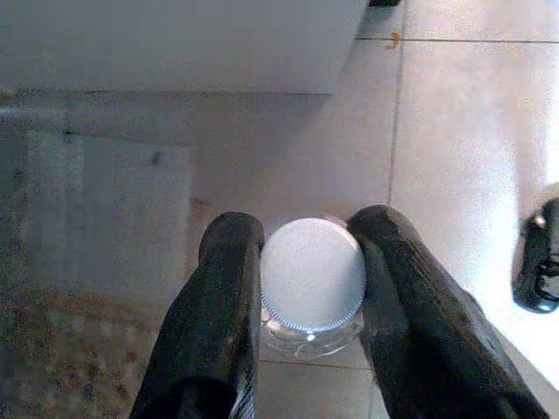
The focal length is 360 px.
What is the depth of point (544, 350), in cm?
63.0
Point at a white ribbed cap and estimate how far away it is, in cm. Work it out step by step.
Location: (311, 262)
Edges: (309, 218), (316, 331)
Apparent span = √((316 - 309)² + (331 - 218)²) = 113 px
Actual span ≈ 2.8 cm
Depth = focal length × actual span / apparent span = 360 × 2.8 / 113 = 8.9 cm
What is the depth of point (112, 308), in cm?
67.8
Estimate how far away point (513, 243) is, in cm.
60.9
